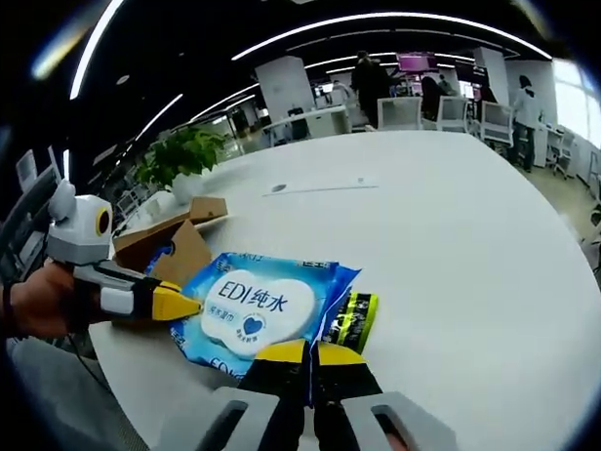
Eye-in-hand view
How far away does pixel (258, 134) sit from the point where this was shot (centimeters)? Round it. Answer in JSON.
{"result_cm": 480}
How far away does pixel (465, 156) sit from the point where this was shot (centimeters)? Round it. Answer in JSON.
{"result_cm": 44}
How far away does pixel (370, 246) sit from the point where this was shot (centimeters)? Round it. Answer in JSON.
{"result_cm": 27}
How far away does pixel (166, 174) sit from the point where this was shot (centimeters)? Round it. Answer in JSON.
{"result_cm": 58}
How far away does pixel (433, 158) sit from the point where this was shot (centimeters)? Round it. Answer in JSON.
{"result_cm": 47}
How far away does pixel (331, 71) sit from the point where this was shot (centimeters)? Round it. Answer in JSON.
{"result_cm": 490}
